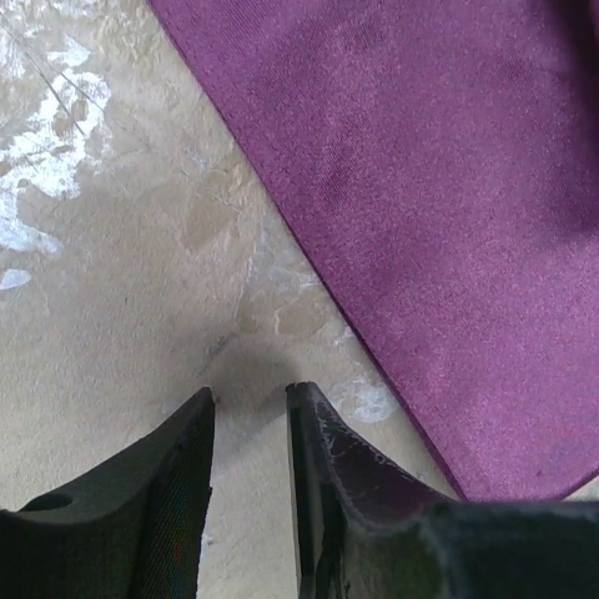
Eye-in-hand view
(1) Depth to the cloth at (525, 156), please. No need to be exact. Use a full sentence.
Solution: The z-distance from the camera to the cloth is 14 cm.
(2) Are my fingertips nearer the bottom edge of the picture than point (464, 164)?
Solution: Yes.
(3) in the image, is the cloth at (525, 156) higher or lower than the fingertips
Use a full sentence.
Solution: In the image, the cloth at (525, 156) appears higher than the fingertips.
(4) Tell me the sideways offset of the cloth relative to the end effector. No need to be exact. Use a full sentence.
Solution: The left/right gap between the gripper fingers and the cloth measures 7 cm right.
